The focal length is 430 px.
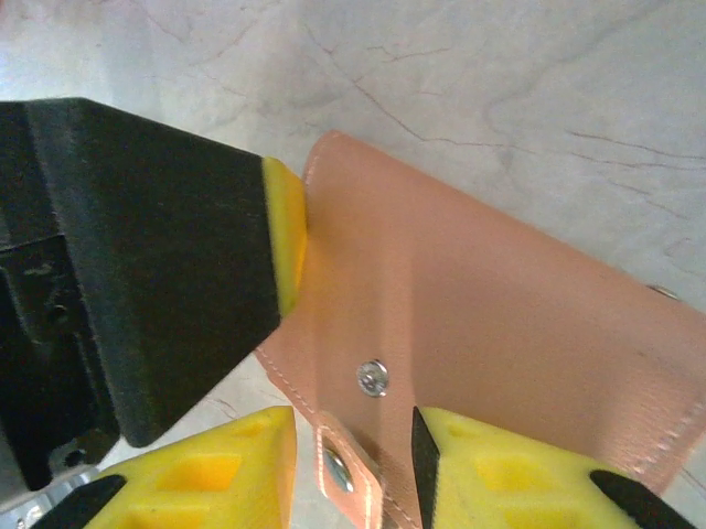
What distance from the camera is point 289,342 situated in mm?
139

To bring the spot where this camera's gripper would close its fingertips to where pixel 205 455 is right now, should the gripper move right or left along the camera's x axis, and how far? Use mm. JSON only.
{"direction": "left", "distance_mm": 24}

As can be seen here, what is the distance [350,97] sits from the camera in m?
0.130

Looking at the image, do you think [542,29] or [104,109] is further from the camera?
[542,29]

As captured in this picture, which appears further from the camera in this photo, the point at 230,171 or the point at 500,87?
the point at 500,87

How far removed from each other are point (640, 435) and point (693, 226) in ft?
0.138

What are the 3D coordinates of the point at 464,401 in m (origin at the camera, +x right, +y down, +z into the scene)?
(0.028, 0.033, 0.104)

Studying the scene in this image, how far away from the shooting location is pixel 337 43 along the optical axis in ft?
0.437

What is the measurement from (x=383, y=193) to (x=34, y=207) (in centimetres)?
7.9

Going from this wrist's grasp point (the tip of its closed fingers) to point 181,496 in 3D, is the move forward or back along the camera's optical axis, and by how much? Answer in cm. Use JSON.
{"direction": "back", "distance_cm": 3.4}

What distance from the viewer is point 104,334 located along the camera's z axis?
0.229 feet

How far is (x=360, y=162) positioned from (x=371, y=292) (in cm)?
3.6

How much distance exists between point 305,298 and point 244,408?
5.5 centimetres

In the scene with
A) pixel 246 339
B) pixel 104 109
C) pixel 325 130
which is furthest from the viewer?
pixel 325 130

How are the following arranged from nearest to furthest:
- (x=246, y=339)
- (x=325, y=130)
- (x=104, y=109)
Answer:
(x=104, y=109) → (x=246, y=339) → (x=325, y=130)

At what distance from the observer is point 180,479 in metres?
0.069

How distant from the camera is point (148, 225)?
69 mm

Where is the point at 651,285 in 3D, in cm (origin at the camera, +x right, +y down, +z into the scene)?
(6.2, 0.4, 8.7)

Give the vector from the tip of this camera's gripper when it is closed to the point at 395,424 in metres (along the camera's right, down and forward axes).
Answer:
(0.011, 0.007, 0.023)

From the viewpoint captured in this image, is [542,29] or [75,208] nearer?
[75,208]

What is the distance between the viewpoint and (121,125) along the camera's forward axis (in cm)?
6.4

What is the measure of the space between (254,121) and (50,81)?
190 mm

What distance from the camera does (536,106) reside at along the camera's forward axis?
0.099m

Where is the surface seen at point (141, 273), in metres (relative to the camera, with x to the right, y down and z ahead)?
(-0.033, 0.001, 0.070)

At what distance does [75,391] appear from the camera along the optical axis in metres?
0.073

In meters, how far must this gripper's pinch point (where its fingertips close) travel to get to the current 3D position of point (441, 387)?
0.027
